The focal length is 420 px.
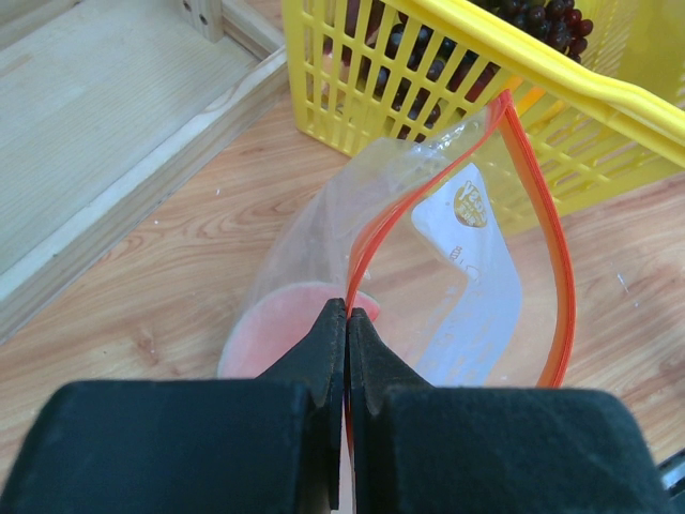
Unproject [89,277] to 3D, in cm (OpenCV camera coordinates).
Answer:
(-22.9, 1.5, 36.5)

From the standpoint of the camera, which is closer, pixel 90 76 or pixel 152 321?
pixel 152 321

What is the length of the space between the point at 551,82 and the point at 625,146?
0.293 feet

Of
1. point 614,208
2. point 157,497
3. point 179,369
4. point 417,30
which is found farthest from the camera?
point 614,208

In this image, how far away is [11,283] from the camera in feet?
1.00

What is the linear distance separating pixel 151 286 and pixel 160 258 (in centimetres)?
2.7

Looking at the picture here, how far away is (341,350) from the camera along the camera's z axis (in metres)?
0.10

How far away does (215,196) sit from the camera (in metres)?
0.41

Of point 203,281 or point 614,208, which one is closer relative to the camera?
point 203,281

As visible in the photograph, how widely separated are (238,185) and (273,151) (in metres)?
0.05

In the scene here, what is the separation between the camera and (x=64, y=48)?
41.8 centimetres

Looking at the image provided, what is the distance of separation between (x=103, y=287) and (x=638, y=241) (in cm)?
57.5

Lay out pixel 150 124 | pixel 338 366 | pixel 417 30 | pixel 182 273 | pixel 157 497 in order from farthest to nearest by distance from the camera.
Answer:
1. pixel 150 124
2. pixel 182 273
3. pixel 417 30
4. pixel 338 366
5. pixel 157 497

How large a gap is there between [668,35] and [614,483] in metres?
0.47

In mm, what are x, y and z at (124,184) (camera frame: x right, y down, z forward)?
(-185, -63, 341)

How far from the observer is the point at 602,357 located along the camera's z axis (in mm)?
436

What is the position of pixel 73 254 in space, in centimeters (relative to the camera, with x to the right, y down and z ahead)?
(-22.3, -0.5, 33.4)

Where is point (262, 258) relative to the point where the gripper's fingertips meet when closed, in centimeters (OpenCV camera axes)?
(-8.1, -2.1, 24.9)

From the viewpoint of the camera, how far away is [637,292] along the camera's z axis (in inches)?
18.45

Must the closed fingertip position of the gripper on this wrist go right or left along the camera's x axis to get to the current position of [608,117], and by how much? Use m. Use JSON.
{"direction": "right", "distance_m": 0.144}

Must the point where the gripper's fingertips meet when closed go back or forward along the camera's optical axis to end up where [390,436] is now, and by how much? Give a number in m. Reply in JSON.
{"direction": "back", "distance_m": 0.114}

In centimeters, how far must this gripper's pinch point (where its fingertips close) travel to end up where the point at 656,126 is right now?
20.0

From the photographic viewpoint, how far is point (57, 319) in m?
0.35

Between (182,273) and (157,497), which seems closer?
(157,497)

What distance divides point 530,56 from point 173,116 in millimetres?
344

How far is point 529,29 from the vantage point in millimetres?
458

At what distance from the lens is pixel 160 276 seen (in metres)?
0.38
